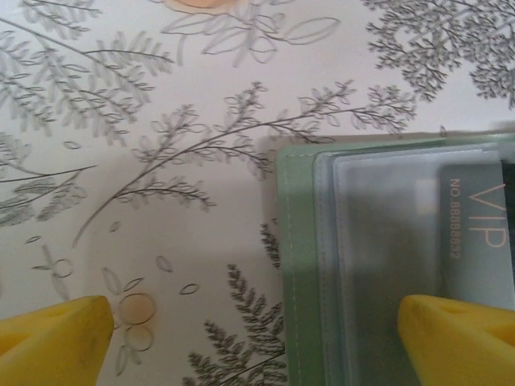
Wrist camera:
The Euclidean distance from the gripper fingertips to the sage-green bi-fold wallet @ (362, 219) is 4.2 centimeters.
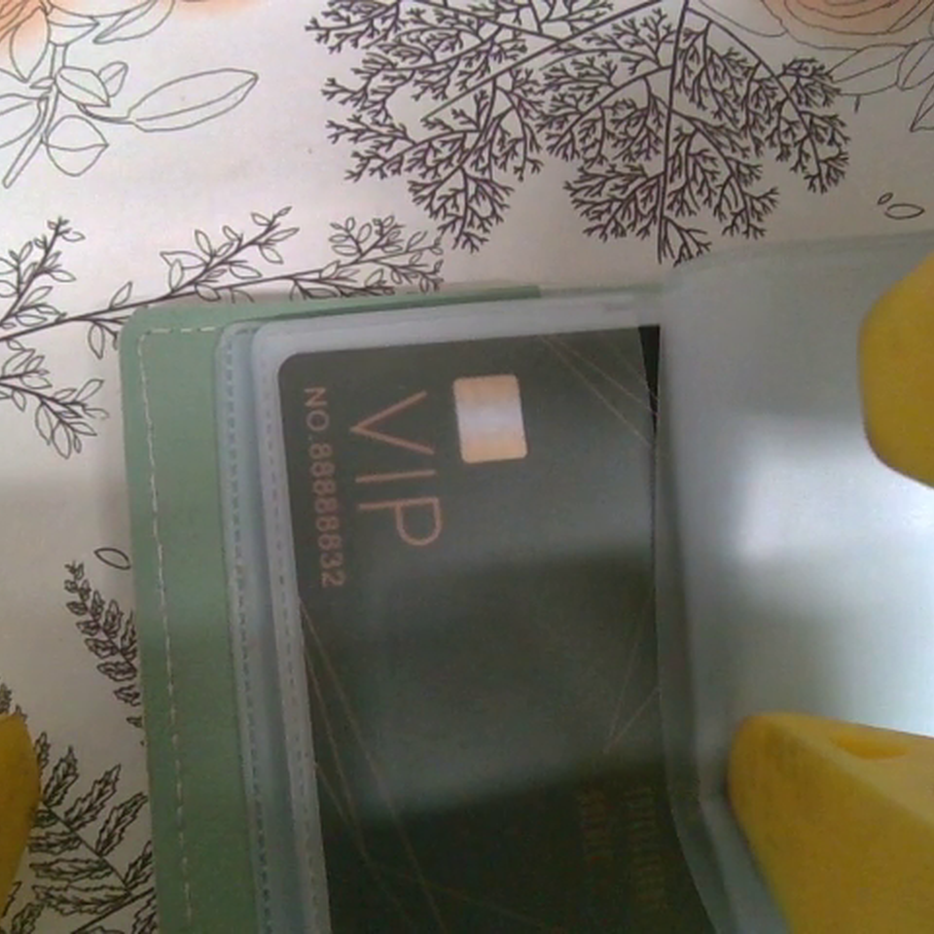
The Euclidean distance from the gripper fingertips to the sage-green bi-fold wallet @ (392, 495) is 3.1 centimeters.
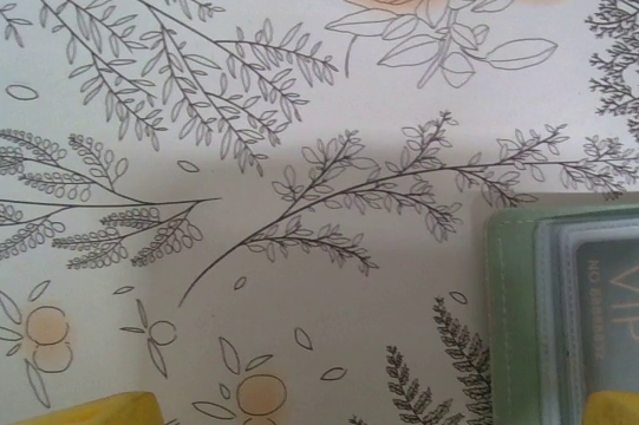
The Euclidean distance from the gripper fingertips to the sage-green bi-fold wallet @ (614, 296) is 6.5 centimeters.
